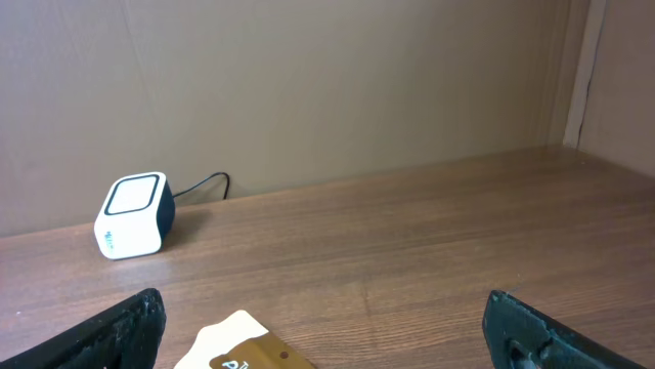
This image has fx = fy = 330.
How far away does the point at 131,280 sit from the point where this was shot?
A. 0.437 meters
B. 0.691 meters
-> A
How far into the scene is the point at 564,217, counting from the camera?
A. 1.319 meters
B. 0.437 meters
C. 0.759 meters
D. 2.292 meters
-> B
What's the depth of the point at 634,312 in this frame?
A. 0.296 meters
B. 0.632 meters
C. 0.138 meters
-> A
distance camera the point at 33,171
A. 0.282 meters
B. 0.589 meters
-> B
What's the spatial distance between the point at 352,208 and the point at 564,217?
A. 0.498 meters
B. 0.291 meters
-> B
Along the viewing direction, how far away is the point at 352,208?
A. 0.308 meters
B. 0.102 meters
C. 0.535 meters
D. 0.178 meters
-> C
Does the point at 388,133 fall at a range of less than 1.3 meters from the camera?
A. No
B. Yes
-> B
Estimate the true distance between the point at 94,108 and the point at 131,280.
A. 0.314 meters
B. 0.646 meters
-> A
